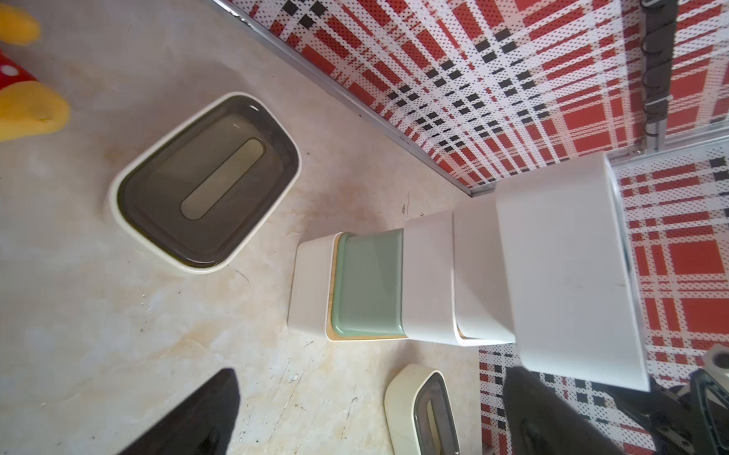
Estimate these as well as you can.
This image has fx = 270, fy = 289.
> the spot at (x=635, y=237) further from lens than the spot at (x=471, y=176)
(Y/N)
N
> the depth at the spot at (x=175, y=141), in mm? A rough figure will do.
~273 mm
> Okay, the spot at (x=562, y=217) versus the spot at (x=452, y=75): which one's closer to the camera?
the spot at (x=562, y=217)
